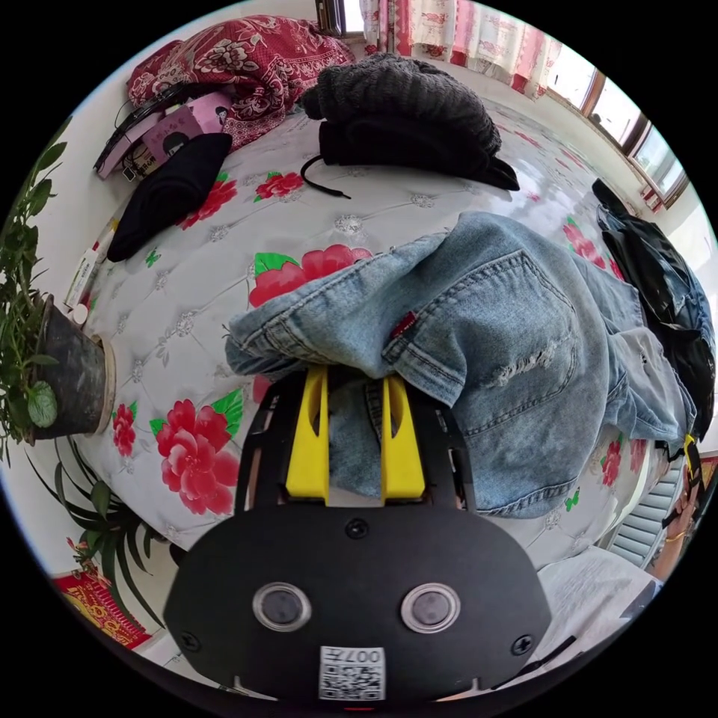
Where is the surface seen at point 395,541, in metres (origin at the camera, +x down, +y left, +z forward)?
(0.046, -0.009, 0.042)

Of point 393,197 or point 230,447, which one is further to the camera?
point 393,197

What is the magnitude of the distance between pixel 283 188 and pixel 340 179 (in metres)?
0.082

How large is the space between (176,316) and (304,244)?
0.175m

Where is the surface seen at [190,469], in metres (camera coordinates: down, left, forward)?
(0.109, 0.176, 0.155)

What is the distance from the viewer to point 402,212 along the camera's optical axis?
0.213m

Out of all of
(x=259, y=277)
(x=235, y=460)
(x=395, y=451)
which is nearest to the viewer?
(x=395, y=451)

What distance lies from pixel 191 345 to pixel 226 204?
0.745 feet

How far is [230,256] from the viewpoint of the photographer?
7.97 inches

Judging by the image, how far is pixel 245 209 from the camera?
0.219m

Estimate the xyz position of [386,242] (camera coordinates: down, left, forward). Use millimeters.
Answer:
(-128, -26, 201)

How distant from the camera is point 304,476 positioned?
0.064m

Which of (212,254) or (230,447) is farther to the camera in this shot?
(212,254)

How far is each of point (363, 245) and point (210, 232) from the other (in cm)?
22.1

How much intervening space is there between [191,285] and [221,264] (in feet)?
0.157

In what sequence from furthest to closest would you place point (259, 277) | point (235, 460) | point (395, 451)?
point (259, 277) > point (235, 460) > point (395, 451)

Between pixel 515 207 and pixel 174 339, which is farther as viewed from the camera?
pixel 515 207

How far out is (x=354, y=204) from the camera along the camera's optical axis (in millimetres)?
215

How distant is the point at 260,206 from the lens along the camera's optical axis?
219mm

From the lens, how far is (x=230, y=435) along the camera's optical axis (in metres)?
0.165

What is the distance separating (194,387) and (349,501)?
0.186 metres

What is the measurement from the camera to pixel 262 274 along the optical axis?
0.641 feet

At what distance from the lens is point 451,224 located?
0.211 metres
